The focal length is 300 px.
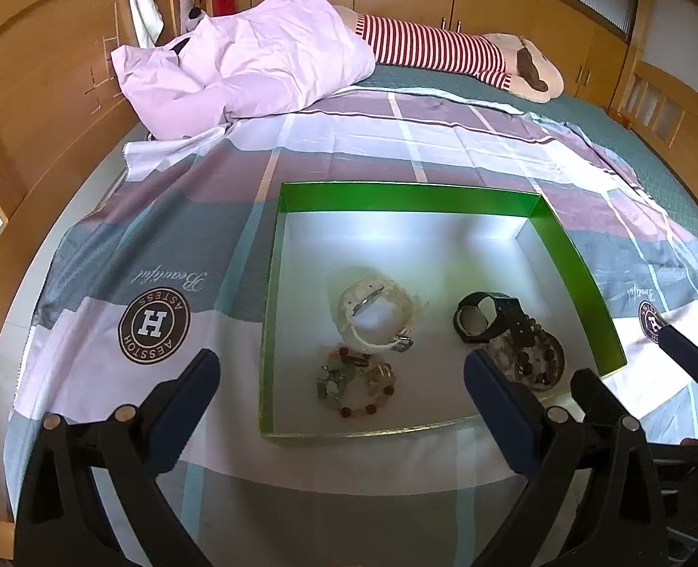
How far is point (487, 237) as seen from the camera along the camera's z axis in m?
0.322

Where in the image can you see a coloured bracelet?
(355, 386)

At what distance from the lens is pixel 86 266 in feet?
0.838

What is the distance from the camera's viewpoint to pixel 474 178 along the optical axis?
1.327 ft

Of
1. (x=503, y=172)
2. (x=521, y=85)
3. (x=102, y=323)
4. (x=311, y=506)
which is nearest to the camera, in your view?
(x=311, y=506)

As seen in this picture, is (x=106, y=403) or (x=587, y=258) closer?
(x=106, y=403)

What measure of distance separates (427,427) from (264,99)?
0.509m

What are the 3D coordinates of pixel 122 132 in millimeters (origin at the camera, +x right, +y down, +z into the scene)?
(-424, -277, 394)

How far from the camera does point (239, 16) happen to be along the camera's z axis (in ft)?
1.321

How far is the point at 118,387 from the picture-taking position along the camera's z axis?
19.9 cm

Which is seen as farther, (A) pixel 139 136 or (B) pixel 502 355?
(A) pixel 139 136

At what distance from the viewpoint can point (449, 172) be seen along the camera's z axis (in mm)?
405

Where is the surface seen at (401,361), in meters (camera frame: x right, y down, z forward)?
(0.043, 0.064, 0.240)

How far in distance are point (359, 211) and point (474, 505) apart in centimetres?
27.7

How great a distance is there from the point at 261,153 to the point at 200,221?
0.155 m

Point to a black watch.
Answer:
(488, 317)

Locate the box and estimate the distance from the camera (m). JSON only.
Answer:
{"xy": [409, 197], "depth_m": 0.272}

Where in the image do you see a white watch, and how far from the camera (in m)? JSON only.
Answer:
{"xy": [377, 317], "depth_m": 0.262}

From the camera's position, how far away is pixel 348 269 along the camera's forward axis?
29.0cm

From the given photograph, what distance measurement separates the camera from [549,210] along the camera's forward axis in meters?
0.262

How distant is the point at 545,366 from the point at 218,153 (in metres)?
0.474
